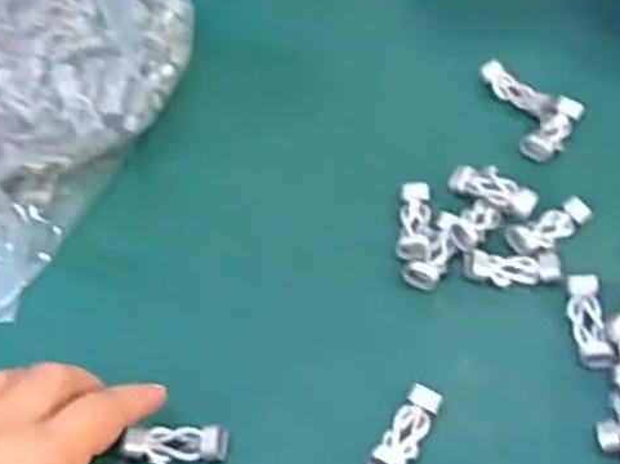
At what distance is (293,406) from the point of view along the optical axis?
40.4 cm

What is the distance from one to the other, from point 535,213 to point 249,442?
18.2cm

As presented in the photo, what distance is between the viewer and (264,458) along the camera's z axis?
39.3 centimetres

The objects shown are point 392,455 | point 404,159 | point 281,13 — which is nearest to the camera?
point 392,455

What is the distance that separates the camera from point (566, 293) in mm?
419

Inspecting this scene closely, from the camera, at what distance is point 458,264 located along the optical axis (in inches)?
17.15

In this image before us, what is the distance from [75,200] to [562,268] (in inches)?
10.00

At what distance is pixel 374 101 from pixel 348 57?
37 mm

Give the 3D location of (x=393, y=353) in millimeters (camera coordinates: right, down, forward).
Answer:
(39, 56, 412)

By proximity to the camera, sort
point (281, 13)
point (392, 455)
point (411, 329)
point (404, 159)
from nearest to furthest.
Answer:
point (392, 455), point (411, 329), point (404, 159), point (281, 13)

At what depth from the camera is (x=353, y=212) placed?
0.454 metres

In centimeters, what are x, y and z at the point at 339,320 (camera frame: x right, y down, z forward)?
(1.4, 4.2, 42.3)

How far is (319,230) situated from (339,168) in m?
0.039

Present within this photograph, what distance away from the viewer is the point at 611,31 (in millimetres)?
509

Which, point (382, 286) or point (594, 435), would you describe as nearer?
point (594, 435)

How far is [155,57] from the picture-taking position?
1.615ft

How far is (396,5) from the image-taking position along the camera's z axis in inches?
21.11

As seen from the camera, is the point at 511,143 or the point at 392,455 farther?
the point at 511,143

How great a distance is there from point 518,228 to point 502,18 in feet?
0.500

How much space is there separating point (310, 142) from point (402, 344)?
0.413 ft

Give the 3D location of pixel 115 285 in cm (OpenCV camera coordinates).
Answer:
(-9.5, 2.6, 43.9)

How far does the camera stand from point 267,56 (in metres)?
0.509
